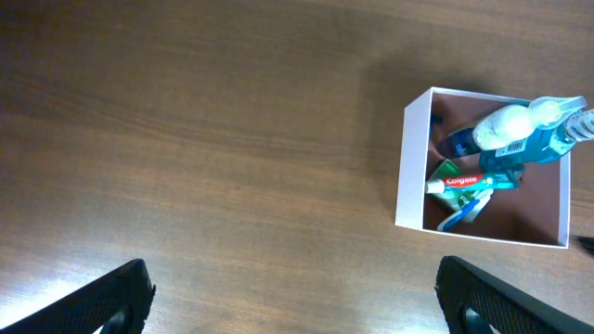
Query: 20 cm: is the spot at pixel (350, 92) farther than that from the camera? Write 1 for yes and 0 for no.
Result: 1
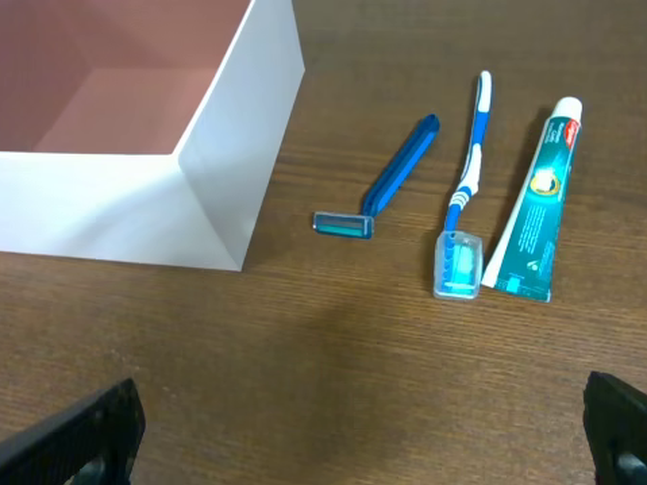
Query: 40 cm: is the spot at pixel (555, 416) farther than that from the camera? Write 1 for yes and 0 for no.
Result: 0
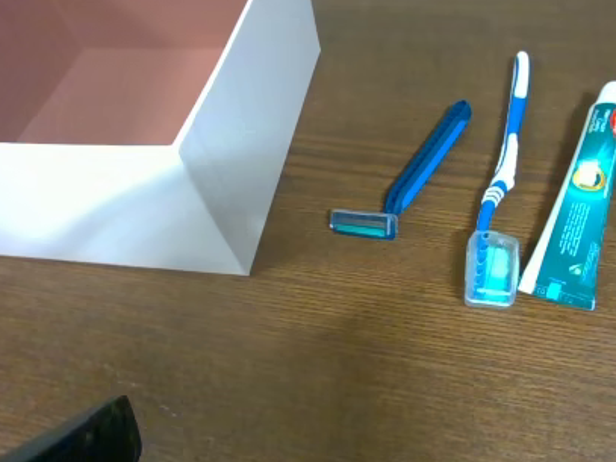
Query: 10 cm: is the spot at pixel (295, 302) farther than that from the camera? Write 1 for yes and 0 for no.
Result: 1
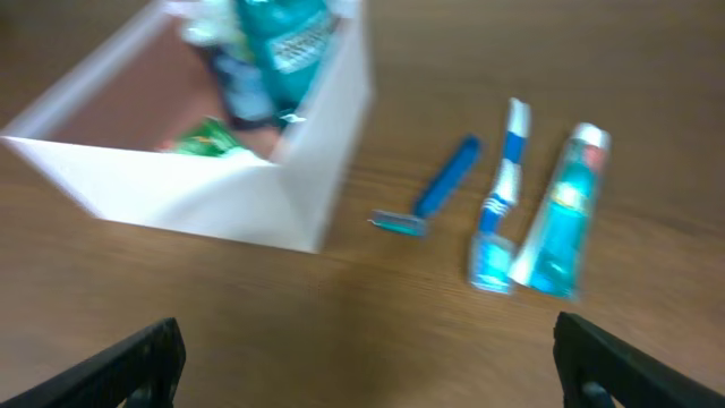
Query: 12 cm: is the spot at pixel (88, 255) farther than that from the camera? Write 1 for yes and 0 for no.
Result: 1
